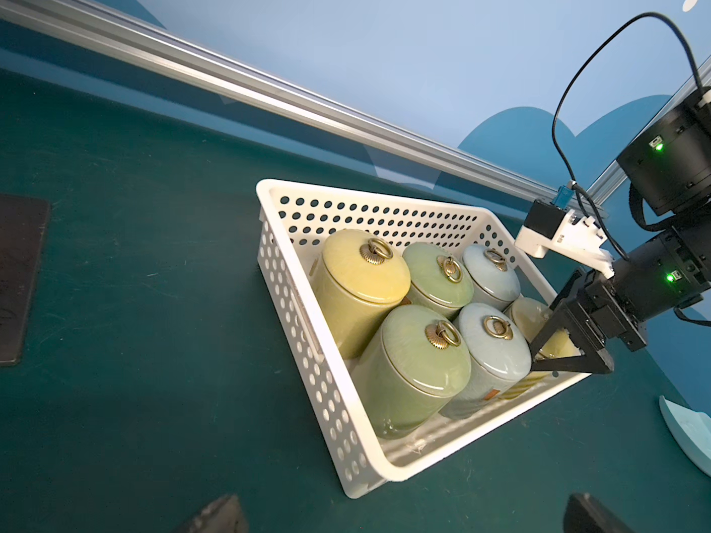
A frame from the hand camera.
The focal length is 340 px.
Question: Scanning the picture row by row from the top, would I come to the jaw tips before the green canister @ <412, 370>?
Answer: no

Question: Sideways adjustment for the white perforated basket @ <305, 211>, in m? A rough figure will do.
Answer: 0.10 metres to the left

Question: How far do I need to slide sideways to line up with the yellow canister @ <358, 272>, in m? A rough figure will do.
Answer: 0.04 metres to the left

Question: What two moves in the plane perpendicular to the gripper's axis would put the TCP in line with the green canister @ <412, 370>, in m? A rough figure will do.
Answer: 0.01 metres to the right, 0.05 metres down

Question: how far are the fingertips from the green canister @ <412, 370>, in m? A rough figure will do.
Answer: 0.14 metres

